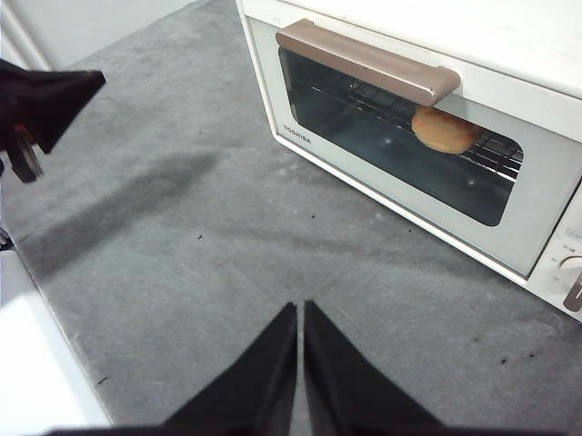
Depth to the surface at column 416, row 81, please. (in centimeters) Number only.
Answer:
23.5
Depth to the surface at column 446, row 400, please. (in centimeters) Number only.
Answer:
30.5
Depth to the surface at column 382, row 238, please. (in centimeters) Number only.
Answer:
40.0
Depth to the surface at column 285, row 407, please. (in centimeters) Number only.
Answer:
9.7
